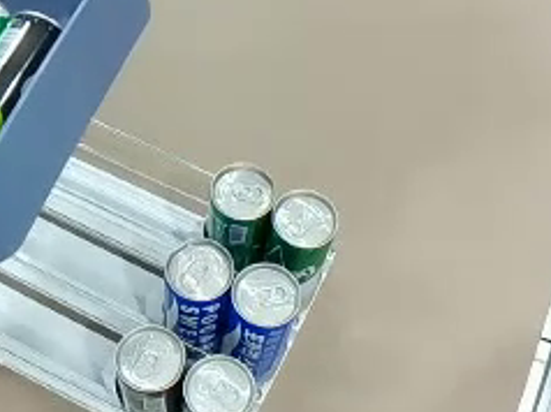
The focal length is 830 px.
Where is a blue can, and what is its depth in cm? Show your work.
Location: (265, 292)
Opposite edges: (232, 311), (291, 331)
Size in pixels = √((291 - 232)² + (331 - 311)²) = 62 px
True size ≈ 4.6 cm
Distance from the camera = focal length × true size / size in pixels = 830 × 4.6 / 62 = 61.6 cm
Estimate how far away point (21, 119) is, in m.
0.503
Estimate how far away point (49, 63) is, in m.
0.516
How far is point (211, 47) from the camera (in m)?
0.892
